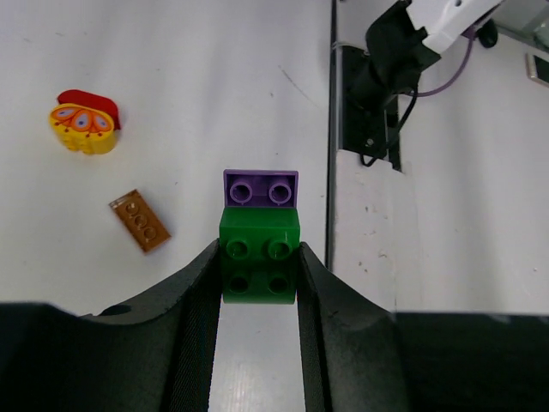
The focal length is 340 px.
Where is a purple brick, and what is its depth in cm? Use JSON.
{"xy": [262, 188], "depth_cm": 14.4}
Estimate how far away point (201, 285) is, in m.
0.101
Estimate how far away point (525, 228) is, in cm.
56.4
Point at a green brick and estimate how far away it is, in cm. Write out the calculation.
Position in the image: (259, 258)
Opposite edges: (258, 302), (260, 208)
Apparent span = √((260 − 258)² + (302 − 208)²) = 94 px
Physical span ≈ 4.0 cm
Depth = focal length × physical span ÷ apparent span = 340 × 4.0 ÷ 94 = 14.5 cm
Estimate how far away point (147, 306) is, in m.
0.079
